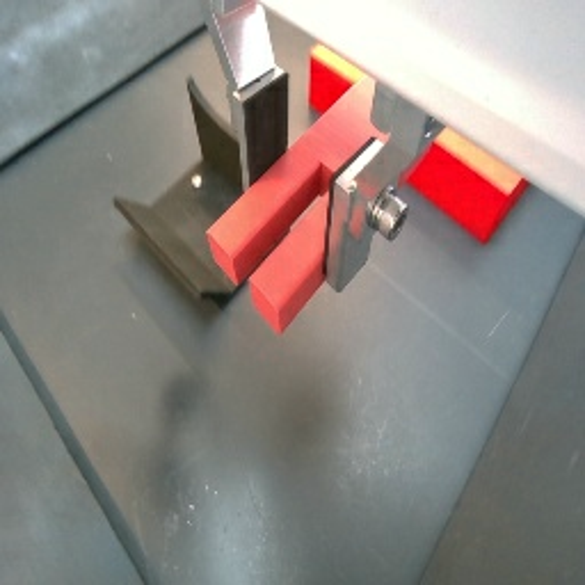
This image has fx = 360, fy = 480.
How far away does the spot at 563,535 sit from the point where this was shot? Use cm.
Measured from the camera, the spot at 563,535 is 18.2 cm away.
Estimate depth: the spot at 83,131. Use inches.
From where the picture was taken, the spot at 83,131 is about 16.6 in away.
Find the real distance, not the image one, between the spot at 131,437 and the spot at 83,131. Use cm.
The segment joining the spot at 131,437 and the spot at 83,131 has a length of 30.1 cm.
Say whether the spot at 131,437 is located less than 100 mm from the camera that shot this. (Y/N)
N
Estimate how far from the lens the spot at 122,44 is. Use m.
The spot at 122,44 is at a depth of 0.451 m.
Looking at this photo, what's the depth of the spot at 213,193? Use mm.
The estimated depth of the spot at 213,193 from the camera is 358 mm.
